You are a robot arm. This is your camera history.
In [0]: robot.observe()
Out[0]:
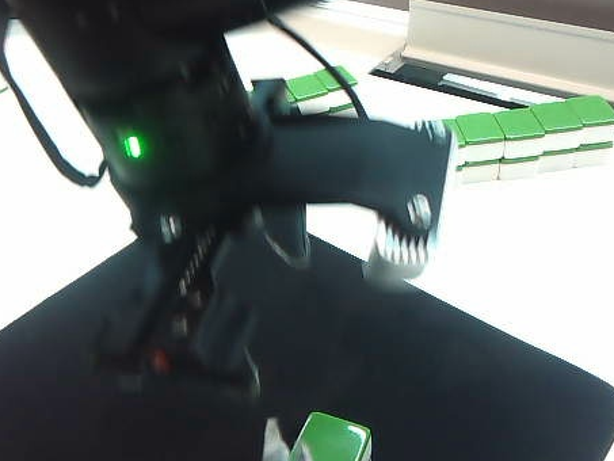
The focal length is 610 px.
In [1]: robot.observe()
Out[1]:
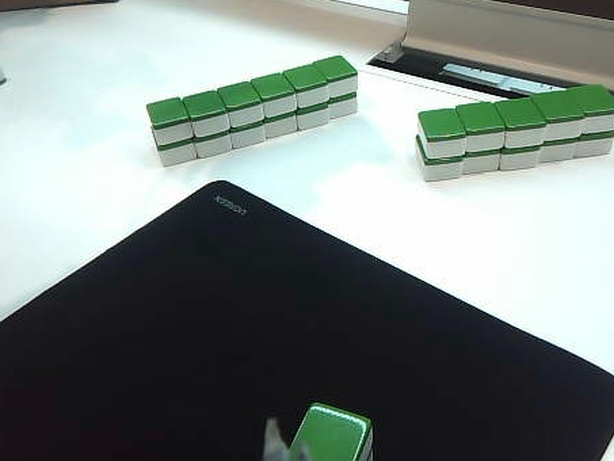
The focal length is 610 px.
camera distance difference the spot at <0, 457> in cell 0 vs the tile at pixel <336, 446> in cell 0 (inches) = 2.6
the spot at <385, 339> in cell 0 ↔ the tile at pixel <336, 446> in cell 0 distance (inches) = 4.4
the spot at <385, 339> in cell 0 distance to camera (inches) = 15.8
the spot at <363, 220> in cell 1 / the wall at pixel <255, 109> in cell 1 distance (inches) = 6.2
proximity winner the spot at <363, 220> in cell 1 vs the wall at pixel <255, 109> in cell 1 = spot at <363, 220> in cell 1
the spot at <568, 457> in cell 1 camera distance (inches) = 12.8
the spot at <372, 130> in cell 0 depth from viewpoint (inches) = 9.1
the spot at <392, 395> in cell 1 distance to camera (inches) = 14.3
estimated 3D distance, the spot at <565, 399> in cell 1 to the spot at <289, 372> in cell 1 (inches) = 6.4
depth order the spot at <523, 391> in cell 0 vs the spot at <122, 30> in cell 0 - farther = spot at <523, 391> in cell 0
